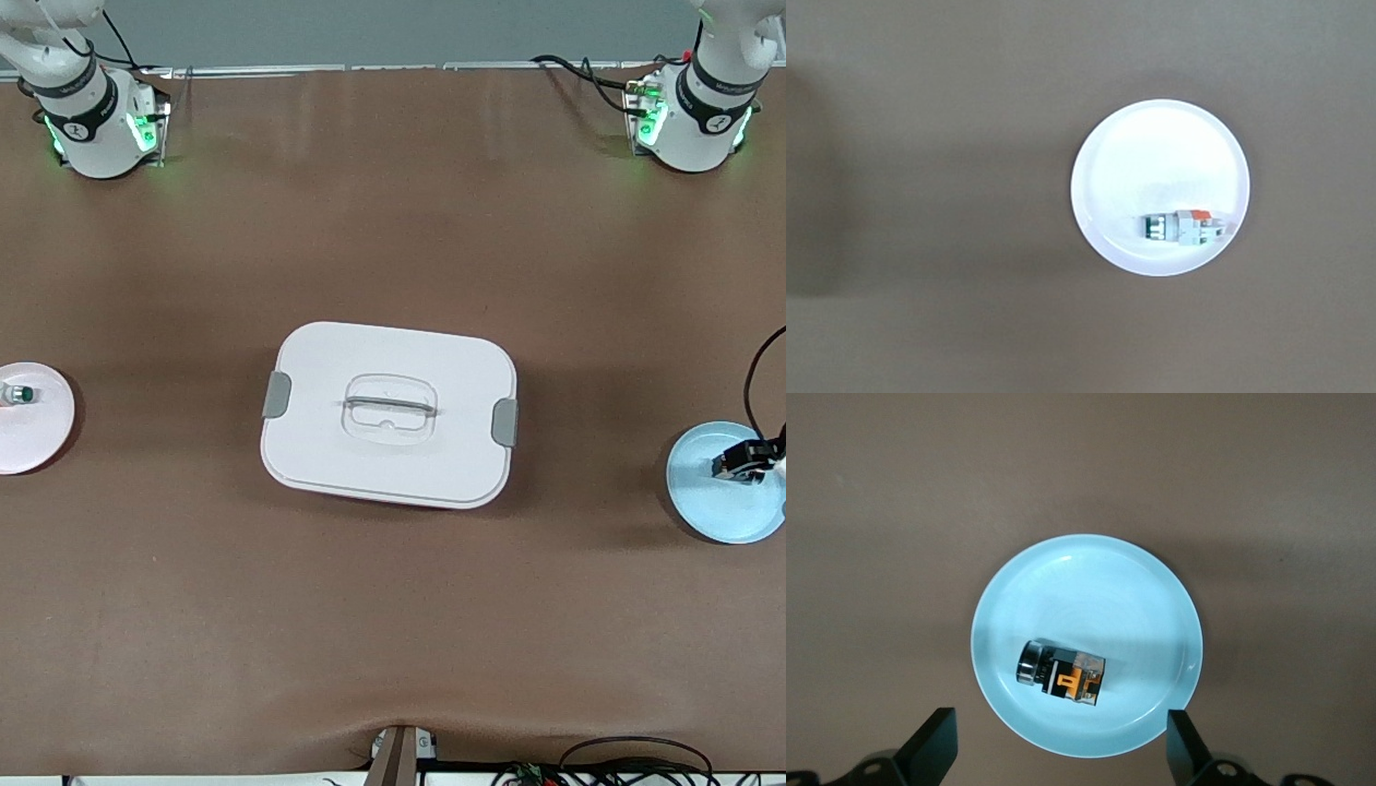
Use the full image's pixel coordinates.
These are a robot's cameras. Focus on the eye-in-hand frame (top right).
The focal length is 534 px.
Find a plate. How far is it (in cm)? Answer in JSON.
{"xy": [1160, 153], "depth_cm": 55.0}
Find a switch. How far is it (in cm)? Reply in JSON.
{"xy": [1183, 225], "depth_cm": 54.3}
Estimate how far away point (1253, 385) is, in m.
0.650
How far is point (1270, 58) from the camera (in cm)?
52.0
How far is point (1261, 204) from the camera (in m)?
0.571
